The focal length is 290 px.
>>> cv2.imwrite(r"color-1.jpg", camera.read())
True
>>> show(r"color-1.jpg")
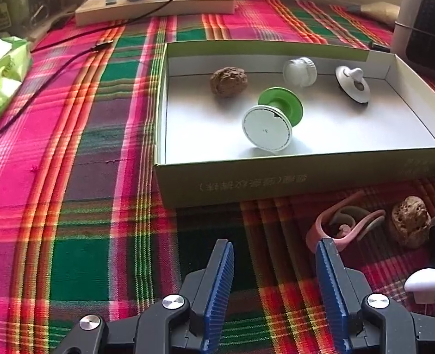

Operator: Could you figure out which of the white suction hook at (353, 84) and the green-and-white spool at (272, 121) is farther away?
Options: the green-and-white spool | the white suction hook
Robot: the white suction hook
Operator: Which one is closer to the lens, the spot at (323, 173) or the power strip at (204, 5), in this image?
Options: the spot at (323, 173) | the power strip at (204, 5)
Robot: the spot at (323, 173)
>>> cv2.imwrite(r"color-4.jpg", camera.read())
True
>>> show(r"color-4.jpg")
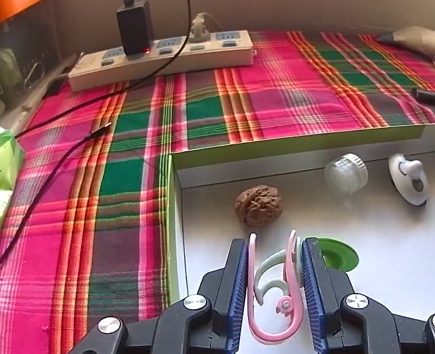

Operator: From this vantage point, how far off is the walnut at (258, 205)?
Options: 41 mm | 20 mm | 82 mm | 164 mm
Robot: 164 mm
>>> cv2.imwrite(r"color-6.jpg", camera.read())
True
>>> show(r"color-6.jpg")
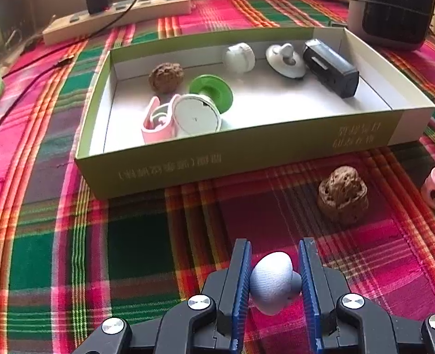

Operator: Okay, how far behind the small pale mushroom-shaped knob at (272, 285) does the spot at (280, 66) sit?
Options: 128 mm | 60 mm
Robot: 128 mm
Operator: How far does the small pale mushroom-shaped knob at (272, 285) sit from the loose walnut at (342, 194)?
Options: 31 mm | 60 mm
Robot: 60 mm
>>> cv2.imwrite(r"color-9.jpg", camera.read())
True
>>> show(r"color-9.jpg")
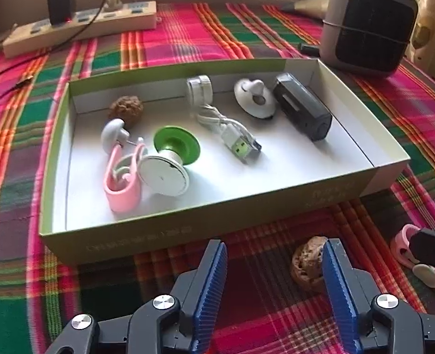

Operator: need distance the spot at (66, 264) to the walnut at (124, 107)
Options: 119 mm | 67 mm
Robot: 119 mm
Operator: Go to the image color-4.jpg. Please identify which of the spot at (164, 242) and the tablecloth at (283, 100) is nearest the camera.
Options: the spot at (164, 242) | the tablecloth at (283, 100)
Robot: the spot at (164, 242)
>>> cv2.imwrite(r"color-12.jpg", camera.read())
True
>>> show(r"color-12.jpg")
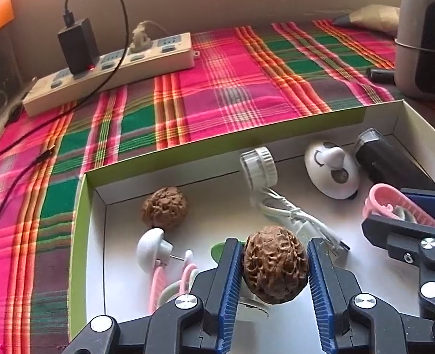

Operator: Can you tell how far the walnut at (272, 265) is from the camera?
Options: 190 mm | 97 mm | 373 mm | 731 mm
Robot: 97 mm
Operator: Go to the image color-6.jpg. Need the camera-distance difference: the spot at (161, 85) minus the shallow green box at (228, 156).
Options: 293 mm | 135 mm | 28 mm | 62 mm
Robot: 62 mm
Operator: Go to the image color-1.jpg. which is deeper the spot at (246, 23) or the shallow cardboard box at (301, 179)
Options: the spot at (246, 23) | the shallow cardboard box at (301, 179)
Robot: the spot at (246, 23)
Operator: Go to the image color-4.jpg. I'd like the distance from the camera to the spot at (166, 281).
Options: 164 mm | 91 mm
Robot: 164 mm
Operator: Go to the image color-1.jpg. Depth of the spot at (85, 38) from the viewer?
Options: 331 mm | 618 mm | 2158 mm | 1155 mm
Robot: 331 mm
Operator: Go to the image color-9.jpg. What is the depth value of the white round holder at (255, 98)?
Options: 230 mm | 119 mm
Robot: 230 mm
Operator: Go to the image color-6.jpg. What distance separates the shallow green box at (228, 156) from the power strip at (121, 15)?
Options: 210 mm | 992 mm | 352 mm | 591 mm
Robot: 352 mm
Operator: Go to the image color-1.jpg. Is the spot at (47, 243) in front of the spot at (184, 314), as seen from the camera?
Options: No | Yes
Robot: No
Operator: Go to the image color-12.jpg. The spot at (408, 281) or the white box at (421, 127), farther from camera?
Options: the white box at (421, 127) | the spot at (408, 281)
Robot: the white box at (421, 127)
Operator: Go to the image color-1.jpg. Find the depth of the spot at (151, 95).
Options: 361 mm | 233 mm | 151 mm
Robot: 233 mm
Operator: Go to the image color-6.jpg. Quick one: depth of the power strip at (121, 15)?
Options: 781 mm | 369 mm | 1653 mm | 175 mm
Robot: 369 mm
